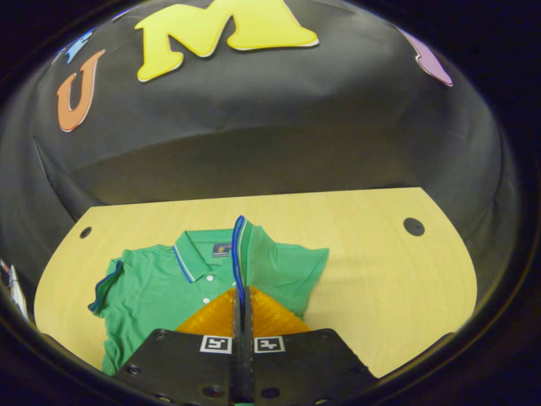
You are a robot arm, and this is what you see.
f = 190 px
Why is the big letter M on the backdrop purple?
The M is actually yellow, not purple.
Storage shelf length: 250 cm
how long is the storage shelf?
The storage shelf is listed as 250 cm long.
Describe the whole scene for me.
A green polo shirt lies on a light wood table, with a black gripper with orange fingers holding part of it near the collar. Behind the table is a dark backdrop with colorful letters on it, including a yellow M and an orange U. The view is a wide fisheye with dark edges.
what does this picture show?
A fisheye view of a gripper at a green collared shirt on a wooden table, in front of a dark backdrop with colorful letters.
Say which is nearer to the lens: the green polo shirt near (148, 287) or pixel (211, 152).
green polo shirt near (148, 287)
